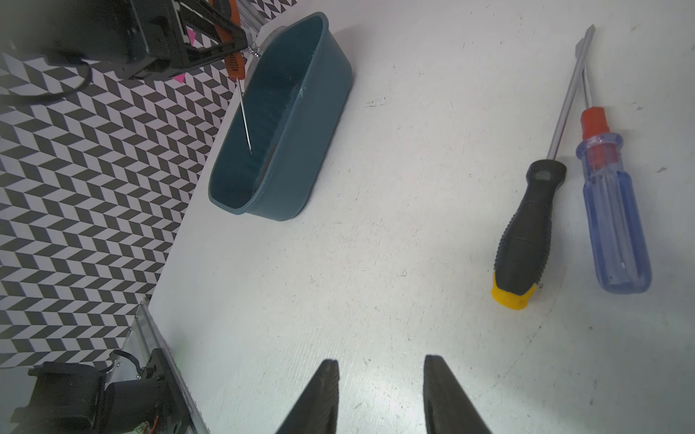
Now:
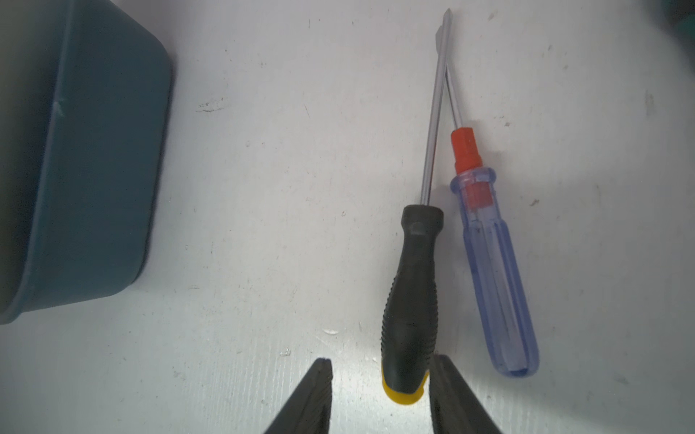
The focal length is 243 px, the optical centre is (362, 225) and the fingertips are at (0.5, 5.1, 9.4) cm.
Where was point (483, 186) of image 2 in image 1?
[609, 147]
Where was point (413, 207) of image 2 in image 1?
[540, 161]
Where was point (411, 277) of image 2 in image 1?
[531, 210]
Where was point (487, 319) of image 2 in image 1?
[601, 245]
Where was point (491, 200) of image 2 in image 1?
[616, 158]
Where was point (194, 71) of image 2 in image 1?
[367, 81]
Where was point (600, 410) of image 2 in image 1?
out of view
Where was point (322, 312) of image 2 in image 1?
[439, 246]
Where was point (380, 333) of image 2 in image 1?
[496, 252]
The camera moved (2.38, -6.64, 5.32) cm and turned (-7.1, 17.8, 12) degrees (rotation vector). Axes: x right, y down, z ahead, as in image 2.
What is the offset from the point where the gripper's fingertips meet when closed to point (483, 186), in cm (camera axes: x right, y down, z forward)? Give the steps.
Match in image 1: (609, 147)
Lens distortion: small
Corrected for the turn = (609, 147) rotated by (7.1, -17.8, -12) degrees = (479, 97)
Parallax in y = 97 − 186 = -89 px
Pixels from centre = 97 − 225 = -128 px
Depth = (focal length × move down − pixels from centre × move ahead) ÷ parallax = (243 × (-6.64) − (-128) × 5.32) ÷ (-89) = (-1613.52 − (-680.96)) ÷ (-89) = -932.56 ÷ (-89) = 10.5 cm
Right of the camera = (x − centre x) × depth ÷ focal length = (483 − 362) × 10.5 ÷ 243 = 5.2 cm
Down from the camera = (y − centre y) × depth ÷ focal length = (186 − 225) × 10.5 ÷ 243 = -1.7 cm
Offset = (right, down, depth) − fingertips = (5.2, -1.7, 10.5) − (0.5, 5.1, 9.4) = (4.7, -6.8, 1.1) cm
Would the fingertips close on that exact spot? no
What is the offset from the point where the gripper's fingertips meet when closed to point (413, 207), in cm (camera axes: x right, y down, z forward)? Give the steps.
Match in image 1: (540, 161)
Lens distortion: small
Corrected for the turn = (540, 161) rotated by (7.1, -17.8, -12) degrees = (431, 115)
Parallax in y = 115 − 207 = -92 px
Pixels from centre = 115 − 225 = -110 px
Depth = (focal length × move down − pixels from centre × move ahead) ÷ parallax = (243 × (-6.64) − (-110) × 5.32) ÷ (-92) = (-1613.52 − (-585.2)) ÷ (-92) = -1028.32 ÷ (-92) = 11.2 cm
Right of the camera = (x − centre x) × depth ÷ focal length = (413 − 362) × 11.2 ÷ 243 = 2.4 cm
Down from the camera = (y − centre y) × depth ÷ focal length = (207 − 225) × 11.2 ÷ 243 = -0.8 cm
Offset = (right, down, depth) − fingertips = (2.4, -0.8, 11.2) − (0.5, 5.1, 9.4) = (1.9, -5.9, 1.8) cm
Would the fingertips close on that exact spot? no
